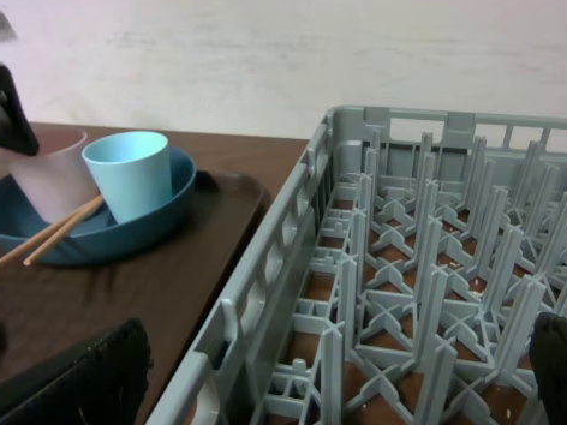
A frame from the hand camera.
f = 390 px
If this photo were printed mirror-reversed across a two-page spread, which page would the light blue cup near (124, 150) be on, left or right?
right
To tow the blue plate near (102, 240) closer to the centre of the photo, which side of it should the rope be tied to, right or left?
right
